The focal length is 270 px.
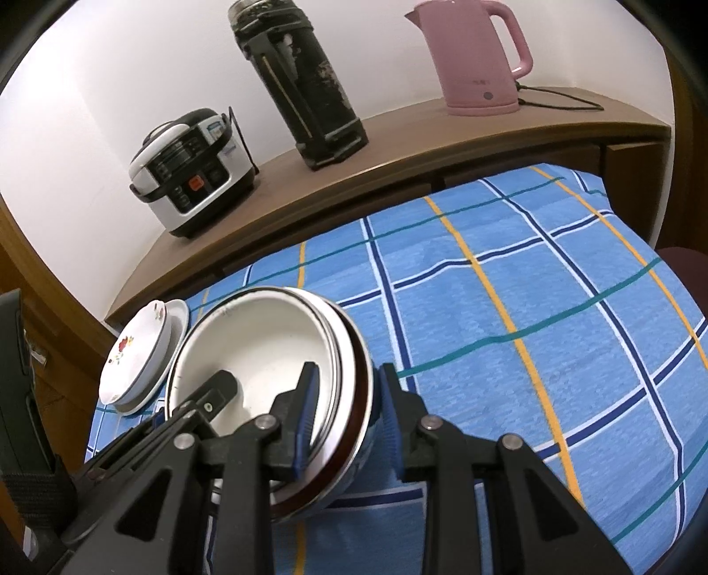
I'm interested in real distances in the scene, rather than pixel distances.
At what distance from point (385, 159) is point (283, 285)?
20.4cm

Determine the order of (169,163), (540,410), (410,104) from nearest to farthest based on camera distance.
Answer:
(540,410) < (169,163) < (410,104)

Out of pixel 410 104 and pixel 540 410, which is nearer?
pixel 540 410

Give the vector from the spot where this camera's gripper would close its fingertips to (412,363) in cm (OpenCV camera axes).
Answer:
(4.3, 0.4, 4.5)

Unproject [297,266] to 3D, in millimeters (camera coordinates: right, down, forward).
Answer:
(-55, -41, 300)

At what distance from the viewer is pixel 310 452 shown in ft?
0.282

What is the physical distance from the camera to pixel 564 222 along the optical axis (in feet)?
0.619

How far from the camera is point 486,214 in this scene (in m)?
0.238

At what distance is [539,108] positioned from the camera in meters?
0.294

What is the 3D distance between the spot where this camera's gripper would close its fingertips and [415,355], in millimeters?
66

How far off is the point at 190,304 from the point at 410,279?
1.035ft

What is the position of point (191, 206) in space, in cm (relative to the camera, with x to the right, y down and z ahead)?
(-25.5, -15.9, 37.7)

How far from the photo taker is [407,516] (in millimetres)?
109

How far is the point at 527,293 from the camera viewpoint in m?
0.167

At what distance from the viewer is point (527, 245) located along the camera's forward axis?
194mm

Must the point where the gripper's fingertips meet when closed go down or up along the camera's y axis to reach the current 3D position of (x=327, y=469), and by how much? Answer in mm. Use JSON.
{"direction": "down", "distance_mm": 22}

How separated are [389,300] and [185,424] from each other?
0.171 metres

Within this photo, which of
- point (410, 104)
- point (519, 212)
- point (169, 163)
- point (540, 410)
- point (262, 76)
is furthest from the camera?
point (410, 104)

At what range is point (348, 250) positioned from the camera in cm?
28.1

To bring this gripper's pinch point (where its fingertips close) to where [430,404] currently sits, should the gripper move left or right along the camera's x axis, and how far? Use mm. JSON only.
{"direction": "right", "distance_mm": 50}

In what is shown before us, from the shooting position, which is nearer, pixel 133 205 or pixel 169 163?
pixel 169 163

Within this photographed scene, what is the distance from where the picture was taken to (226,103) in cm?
50.0

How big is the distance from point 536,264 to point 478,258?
5.2 centimetres

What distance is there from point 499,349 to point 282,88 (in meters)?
0.380

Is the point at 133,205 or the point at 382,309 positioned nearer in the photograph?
the point at 382,309

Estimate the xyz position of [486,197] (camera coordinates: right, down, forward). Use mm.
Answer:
(155, -116, 255)

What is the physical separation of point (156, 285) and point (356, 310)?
385 millimetres
